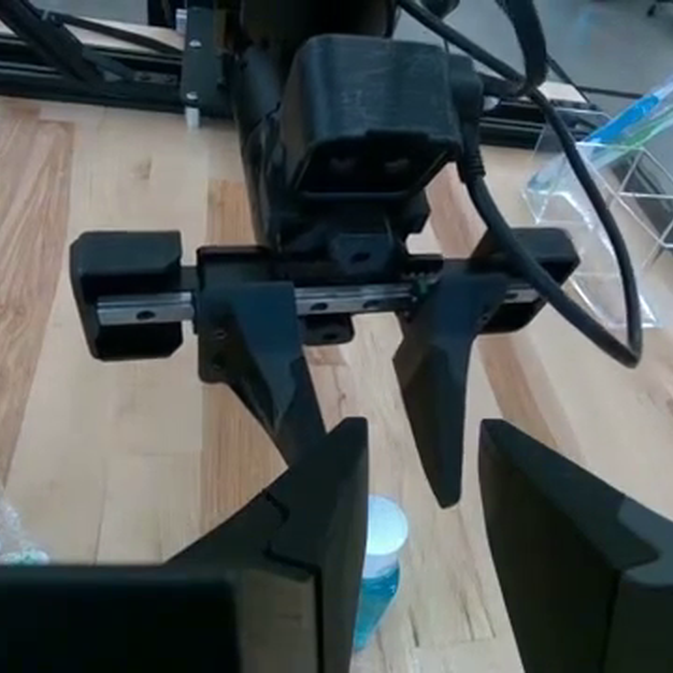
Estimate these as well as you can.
Determine the lateral and vertical displacement of the end effector required to align it with the small bottle at <386, 515> in the gripper frame. Use millimetres.
4 to the left, 73 down
Along the line the hand is pointing, how far ahead of the fingertips does the small bottle at <386, 515> lie? Use millimetres. Digits only.
77
